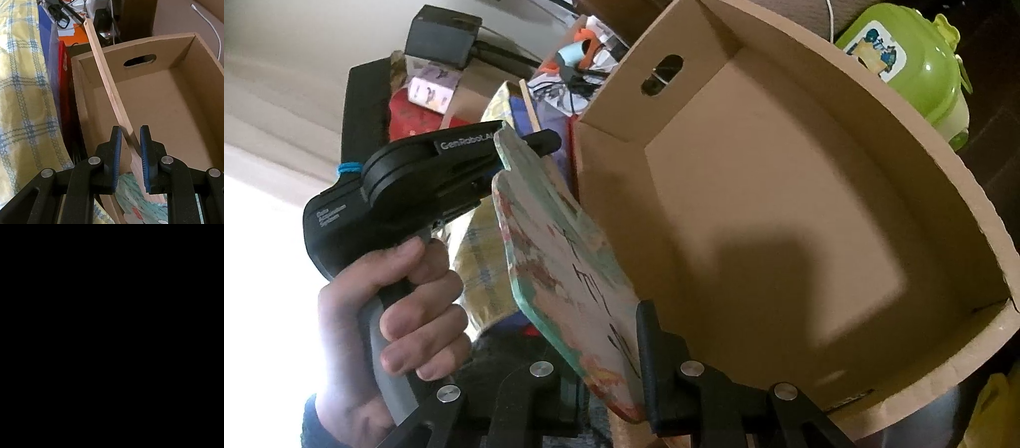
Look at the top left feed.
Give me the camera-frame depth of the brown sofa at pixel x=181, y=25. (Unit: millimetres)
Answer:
362
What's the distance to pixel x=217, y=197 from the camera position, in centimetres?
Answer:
4.8
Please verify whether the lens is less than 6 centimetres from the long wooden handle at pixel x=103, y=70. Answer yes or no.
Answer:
no
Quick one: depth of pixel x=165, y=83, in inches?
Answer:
12.7
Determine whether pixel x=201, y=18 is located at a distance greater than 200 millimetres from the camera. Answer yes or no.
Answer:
yes
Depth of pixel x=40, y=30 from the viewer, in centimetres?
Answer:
16.3
